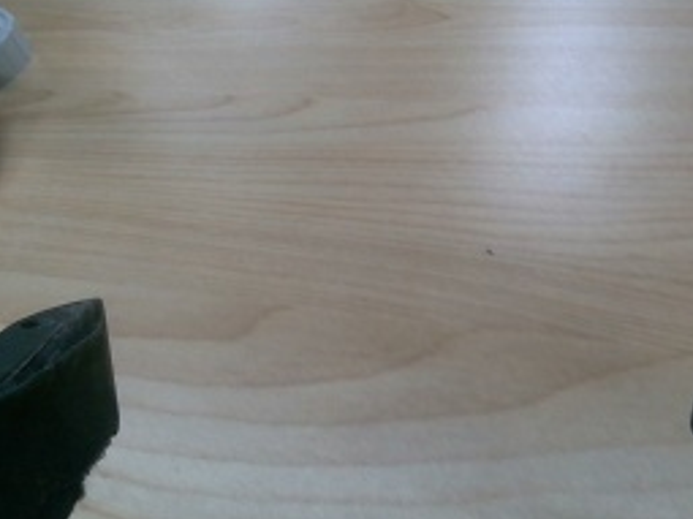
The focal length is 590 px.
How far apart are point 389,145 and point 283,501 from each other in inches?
4.92

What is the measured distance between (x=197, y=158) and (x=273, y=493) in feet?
0.420

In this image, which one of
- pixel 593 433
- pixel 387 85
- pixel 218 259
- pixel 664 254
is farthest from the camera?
pixel 387 85

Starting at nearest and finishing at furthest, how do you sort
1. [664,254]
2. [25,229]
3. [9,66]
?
[664,254]
[25,229]
[9,66]

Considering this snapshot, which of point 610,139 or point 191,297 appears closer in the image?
point 191,297

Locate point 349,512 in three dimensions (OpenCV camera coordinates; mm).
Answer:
(1, 57, 131)

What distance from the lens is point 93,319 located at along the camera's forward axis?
3.34 inches

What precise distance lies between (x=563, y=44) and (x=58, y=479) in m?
0.231

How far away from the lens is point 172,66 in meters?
0.260

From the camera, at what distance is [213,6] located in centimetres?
29.1

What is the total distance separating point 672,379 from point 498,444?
46 millimetres

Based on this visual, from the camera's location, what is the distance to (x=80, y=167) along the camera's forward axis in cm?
22.4

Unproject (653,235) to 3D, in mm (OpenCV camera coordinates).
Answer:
(89, -7, 170)

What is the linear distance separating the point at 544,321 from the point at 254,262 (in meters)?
0.087

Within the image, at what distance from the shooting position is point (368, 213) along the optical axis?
18.9cm

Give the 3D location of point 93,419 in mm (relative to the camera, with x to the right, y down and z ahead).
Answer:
(-35, 22, 82)

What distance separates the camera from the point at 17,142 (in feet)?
0.787

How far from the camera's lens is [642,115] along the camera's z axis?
7.97 inches

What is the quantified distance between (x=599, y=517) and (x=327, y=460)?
0.061 meters

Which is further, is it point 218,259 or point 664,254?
point 218,259

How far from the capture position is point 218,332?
0.548 feet

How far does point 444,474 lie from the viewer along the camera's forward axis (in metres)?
0.134

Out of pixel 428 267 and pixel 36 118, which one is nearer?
pixel 428 267
